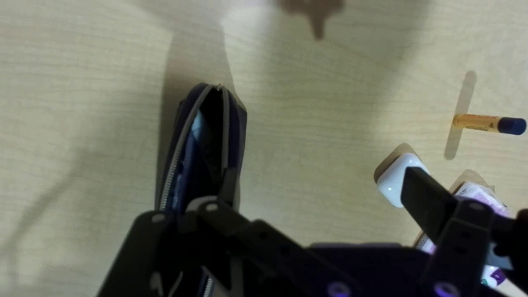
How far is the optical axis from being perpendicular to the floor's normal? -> 75°
